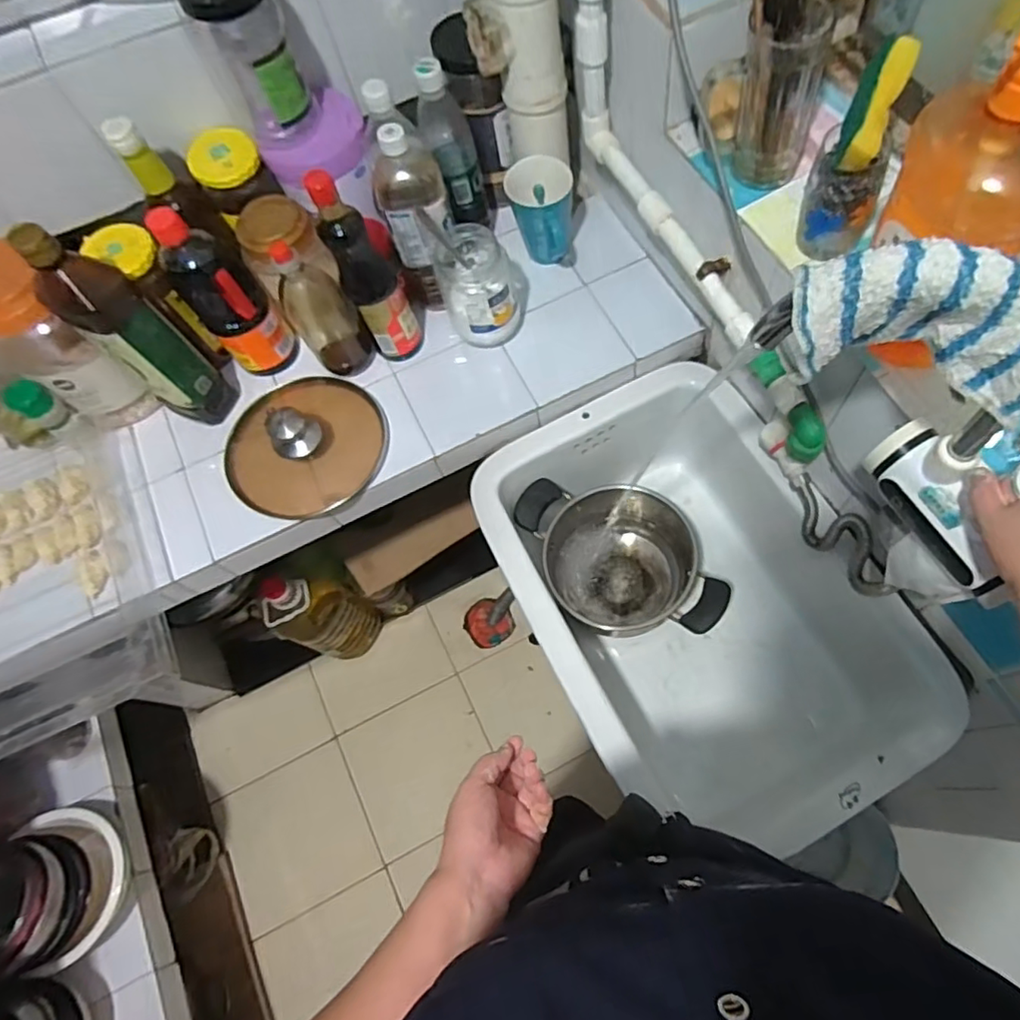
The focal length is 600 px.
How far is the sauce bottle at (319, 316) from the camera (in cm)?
74.8
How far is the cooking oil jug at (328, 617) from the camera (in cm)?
125.8
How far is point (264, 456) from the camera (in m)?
0.721
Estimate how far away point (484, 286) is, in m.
0.732
